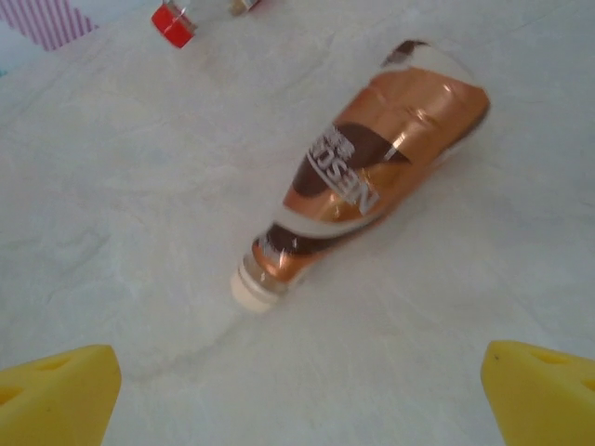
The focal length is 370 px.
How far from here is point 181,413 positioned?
246 mm

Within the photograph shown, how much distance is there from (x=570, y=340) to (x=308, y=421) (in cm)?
14.0

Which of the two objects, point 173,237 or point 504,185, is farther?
point 173,237

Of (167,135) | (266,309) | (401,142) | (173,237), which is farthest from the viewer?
(167,135)

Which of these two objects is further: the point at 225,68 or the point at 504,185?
the point at 225,68

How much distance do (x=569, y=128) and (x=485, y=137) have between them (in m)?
0.038

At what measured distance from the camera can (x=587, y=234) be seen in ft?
0.567

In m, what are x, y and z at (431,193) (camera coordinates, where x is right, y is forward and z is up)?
(0.079, 0.207, 0.017)

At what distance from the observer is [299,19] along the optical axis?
275mm

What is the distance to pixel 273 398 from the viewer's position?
0.221m

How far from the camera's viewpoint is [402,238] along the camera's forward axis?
20.9cm

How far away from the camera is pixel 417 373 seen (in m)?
0.191

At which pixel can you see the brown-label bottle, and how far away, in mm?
(367, 199), 170 mm

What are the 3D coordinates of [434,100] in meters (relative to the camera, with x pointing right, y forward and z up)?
(0.059, 0.153, 0.052)

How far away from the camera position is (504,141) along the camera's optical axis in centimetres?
19.7

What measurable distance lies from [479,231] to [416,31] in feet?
0.444

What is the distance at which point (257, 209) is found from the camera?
0.254 meters

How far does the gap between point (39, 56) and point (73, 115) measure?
0.433 feet
